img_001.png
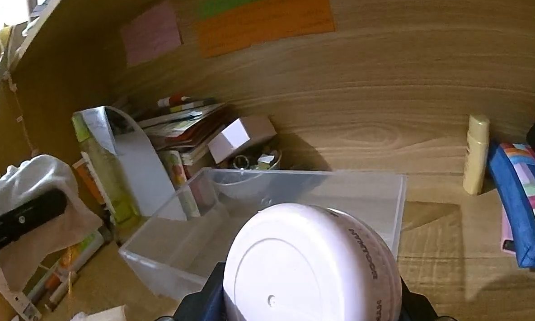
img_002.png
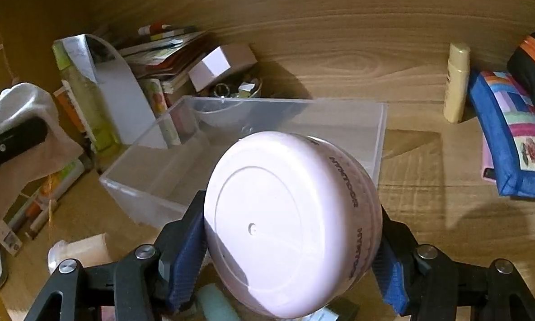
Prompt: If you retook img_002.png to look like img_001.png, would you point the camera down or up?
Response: Up

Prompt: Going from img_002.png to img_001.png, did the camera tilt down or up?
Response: Up

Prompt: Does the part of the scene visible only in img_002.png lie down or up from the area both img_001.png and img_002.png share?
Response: Down

